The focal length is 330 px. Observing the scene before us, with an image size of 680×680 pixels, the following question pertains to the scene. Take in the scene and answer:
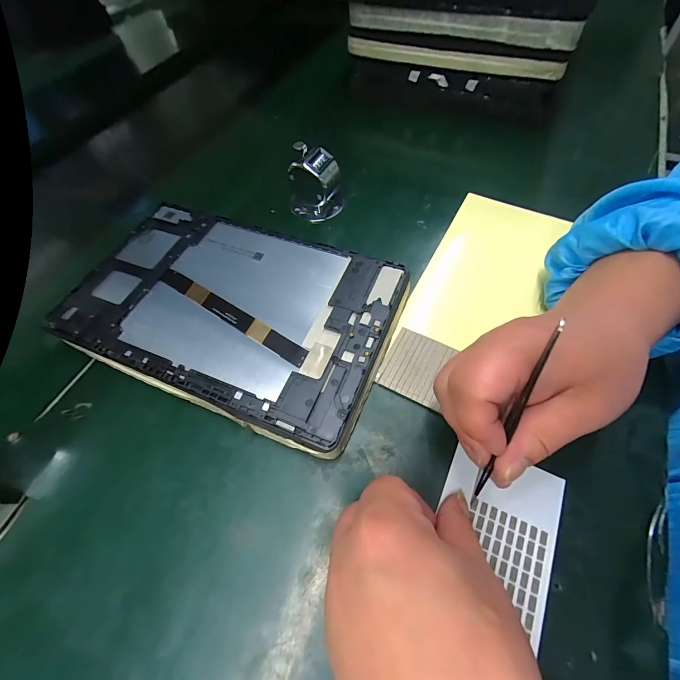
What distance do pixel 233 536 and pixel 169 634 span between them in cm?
5.2

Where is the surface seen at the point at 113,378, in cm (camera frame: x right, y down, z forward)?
(-17.0, 2.9, 25.1)

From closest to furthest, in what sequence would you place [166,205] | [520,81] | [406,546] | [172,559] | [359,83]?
[406,546] → [172,559] → [166,205] → [520,81] → [359,83]

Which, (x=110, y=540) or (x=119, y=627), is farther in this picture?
(x=110, y=540)

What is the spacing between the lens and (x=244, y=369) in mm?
224

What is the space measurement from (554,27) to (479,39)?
0.070 meters

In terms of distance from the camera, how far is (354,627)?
123 millimetres

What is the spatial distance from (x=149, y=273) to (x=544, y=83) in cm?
44.6

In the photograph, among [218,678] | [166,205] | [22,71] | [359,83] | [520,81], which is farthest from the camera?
[22,71]

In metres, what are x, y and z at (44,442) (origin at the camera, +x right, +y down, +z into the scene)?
(-0.200, 0.069, 0.226)

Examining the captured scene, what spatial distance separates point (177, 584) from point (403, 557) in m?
0.142

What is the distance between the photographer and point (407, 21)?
37.0cm

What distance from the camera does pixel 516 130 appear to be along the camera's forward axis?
404 millimetres

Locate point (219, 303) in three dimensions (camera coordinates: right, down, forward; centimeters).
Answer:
(-9.1, -2.8, 25.1)

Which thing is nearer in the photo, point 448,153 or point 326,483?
point 326,483

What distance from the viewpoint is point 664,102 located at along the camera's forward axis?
1.363 feet

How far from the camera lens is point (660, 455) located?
0.730ft

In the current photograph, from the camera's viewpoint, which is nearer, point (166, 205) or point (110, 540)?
point (110, 540)

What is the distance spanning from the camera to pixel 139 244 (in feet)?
0.952

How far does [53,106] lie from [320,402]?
3.920ft

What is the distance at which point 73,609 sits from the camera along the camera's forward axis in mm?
186

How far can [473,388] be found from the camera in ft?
0.514

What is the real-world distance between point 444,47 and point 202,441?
0.474 meters
